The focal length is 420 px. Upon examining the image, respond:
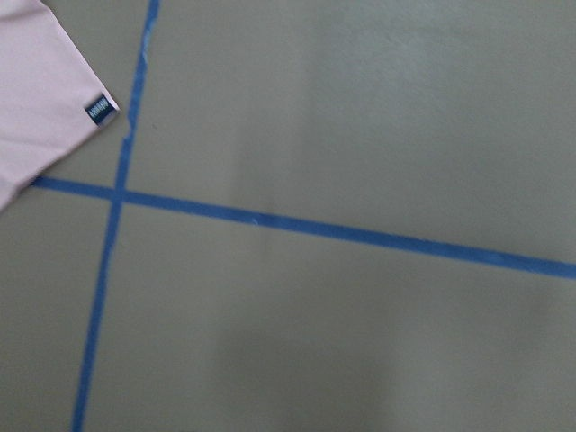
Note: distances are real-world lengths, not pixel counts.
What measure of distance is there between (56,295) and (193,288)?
0.382 feet

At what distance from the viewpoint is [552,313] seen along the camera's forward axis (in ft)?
0.93

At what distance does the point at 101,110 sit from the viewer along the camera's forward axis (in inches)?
13.48

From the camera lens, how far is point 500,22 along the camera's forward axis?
30.4cm

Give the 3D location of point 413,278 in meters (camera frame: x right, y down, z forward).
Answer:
(0.089, 0.046, 0.297)

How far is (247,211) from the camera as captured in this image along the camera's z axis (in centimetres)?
31.7

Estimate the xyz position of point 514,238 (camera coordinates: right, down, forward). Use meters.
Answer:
(0.157, 0.017, 0.290)

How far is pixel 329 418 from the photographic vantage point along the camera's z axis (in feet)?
0.97

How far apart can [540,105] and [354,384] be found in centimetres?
23.8

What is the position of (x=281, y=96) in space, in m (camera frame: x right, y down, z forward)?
(-0.006, -0.091, 0.322)

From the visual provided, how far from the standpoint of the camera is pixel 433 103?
305mm

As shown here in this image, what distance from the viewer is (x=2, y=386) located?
0.34m

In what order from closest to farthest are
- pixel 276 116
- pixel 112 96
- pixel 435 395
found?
pixel 435 395, pixel 276 116, pixel 112 96

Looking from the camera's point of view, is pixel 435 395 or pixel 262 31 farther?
pixel 262 31

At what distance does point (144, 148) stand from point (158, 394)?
191mm

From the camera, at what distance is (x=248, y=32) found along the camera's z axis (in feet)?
1.08

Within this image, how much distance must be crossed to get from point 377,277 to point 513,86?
16.8cm

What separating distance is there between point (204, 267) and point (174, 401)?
103 millimetres

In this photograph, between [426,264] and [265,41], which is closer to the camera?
[426,264]

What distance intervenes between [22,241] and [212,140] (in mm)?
180

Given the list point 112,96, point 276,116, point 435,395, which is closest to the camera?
point 435,395

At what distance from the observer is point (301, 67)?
32.2 centimetres

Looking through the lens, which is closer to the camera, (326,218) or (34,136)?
(326,218)
